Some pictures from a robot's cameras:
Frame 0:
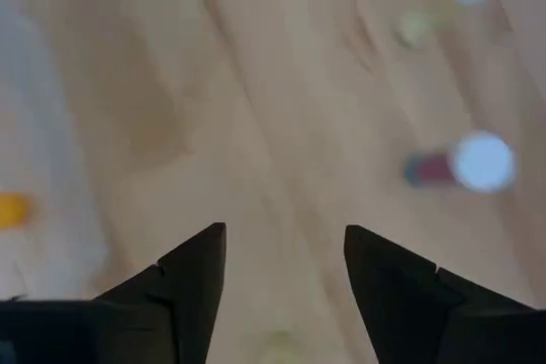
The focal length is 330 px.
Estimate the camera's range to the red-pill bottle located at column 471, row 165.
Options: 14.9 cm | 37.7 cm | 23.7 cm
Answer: 14.9 cm
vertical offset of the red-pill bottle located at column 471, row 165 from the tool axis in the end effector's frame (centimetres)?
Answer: Up by 1.3 cm.
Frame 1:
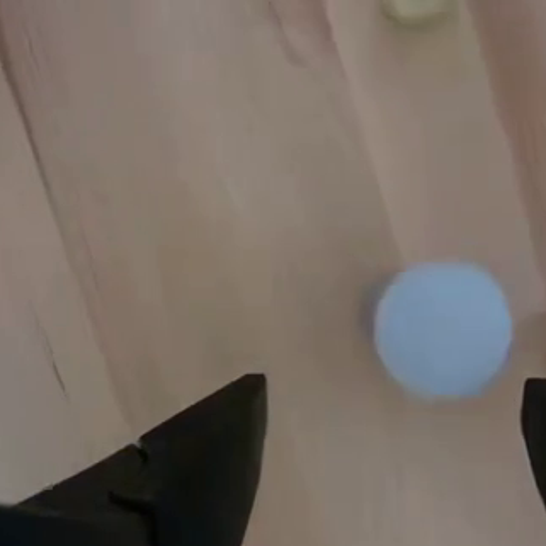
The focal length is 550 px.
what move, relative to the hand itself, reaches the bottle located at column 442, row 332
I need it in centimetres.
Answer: Right by 0.5 cm / up by 1.9 cm / back by 0.7 cm.
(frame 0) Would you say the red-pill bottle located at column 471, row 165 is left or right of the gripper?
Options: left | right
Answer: right
